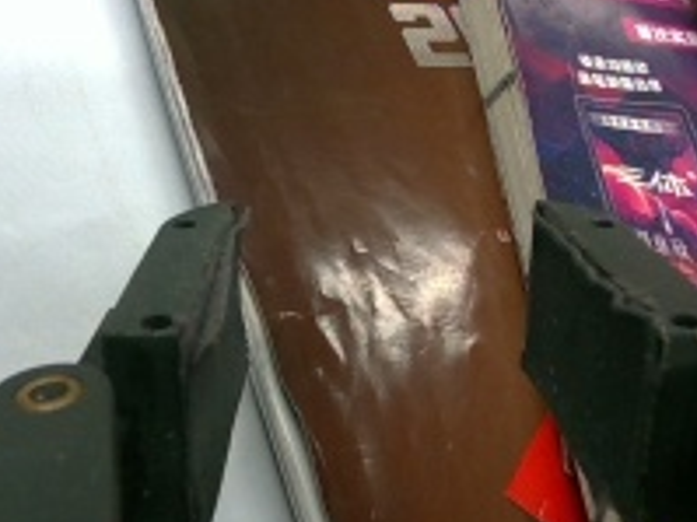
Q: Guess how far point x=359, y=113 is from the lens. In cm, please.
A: 17.6 cm
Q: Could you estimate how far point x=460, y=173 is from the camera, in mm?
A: 180 mm
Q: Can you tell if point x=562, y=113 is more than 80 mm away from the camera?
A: Yep
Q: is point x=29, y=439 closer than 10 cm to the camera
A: Yep
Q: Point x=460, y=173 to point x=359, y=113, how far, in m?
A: 0.028 m
